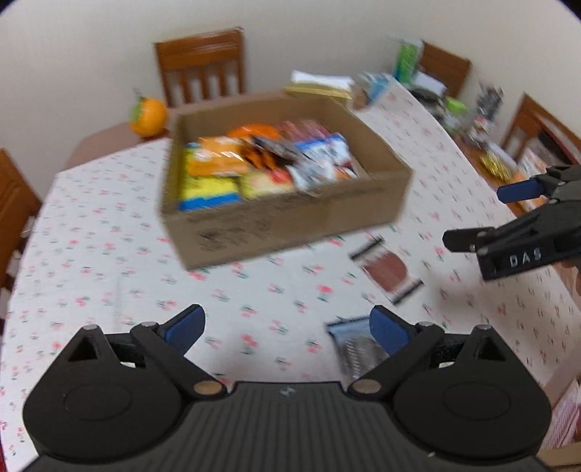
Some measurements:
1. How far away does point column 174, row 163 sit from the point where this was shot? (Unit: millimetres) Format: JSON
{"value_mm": 291}
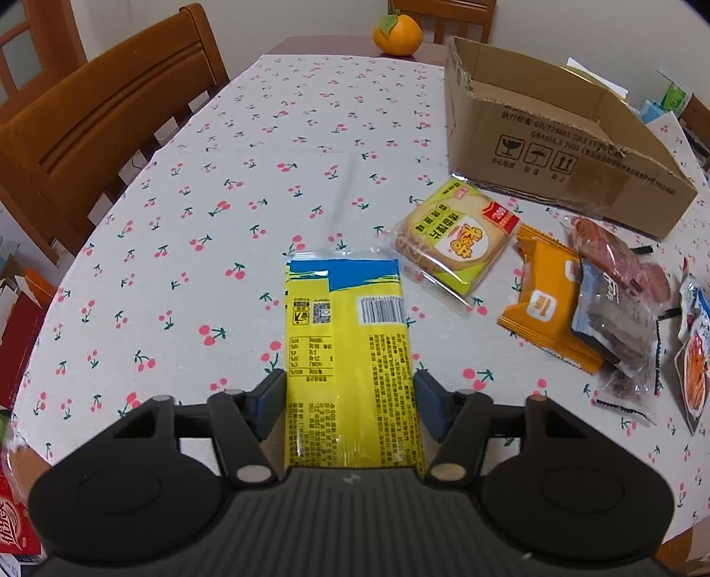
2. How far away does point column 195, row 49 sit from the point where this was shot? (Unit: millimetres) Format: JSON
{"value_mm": 355}
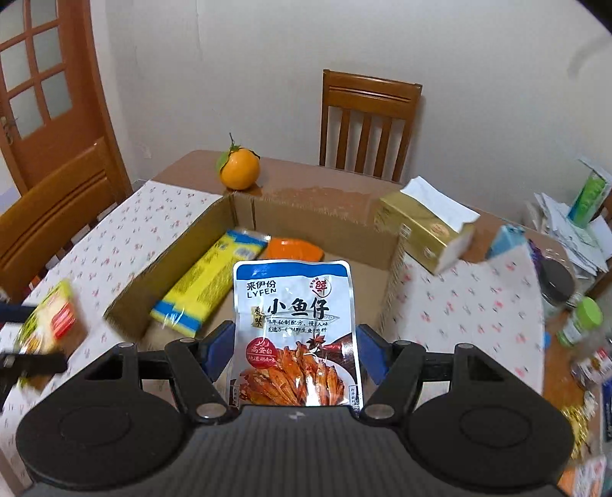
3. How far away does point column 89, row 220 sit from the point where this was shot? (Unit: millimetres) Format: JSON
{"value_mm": 515}
